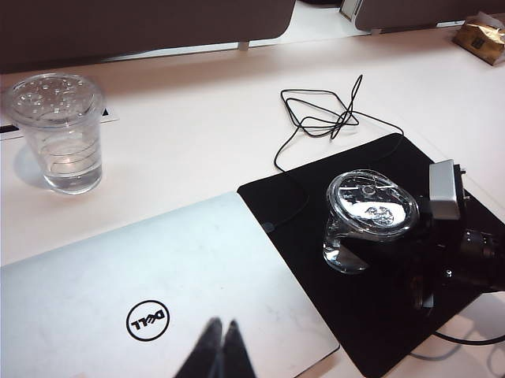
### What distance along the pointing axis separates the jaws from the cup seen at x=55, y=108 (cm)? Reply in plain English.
I'd say 30.0 cm.

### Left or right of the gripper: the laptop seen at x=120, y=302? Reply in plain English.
Left.

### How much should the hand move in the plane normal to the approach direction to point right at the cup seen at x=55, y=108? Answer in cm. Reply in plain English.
The alignment correction needed for the cup seen at x=55, y=108 in the gripper's own frame is 20.4 cm to the left and 2.7 cm down.

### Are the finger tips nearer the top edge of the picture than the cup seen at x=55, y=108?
No.

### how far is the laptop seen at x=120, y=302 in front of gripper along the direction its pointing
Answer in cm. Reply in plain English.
19.3 cm forward.

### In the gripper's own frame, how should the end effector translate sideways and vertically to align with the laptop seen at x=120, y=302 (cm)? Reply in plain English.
Move the gripper 13.1 cm to the left and 19.2 cm down.

